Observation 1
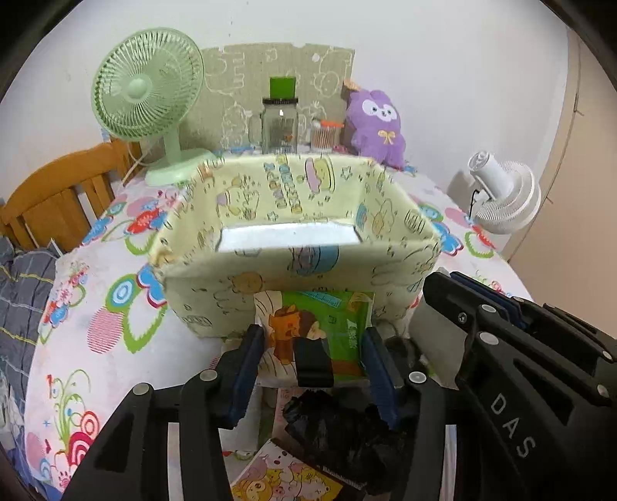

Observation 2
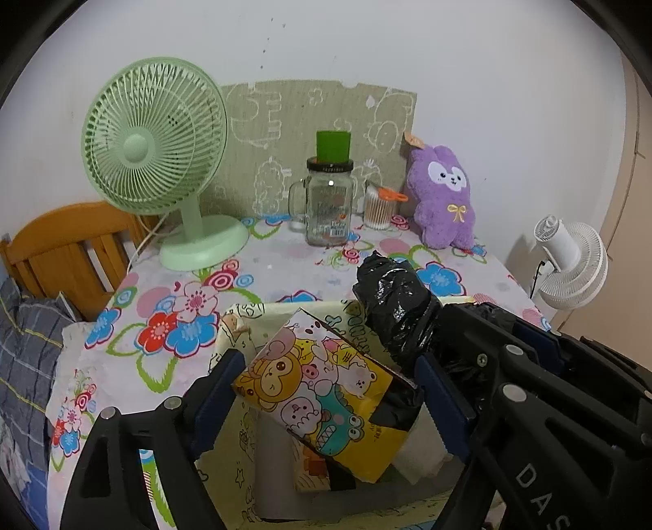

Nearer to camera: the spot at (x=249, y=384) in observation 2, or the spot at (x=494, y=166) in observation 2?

The spot at (x=249, y=384) in observation 2

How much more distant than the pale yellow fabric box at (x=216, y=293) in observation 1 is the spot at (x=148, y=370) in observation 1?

About 0.022 metres

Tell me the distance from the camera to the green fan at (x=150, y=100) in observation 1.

About 0.236 metres

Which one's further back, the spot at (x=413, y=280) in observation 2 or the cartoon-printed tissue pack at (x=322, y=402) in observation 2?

The spot at (x=413, y=280) in observation 2

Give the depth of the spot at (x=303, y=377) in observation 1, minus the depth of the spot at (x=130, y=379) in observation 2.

-0.099 metres

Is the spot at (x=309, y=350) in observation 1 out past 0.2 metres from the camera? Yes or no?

No

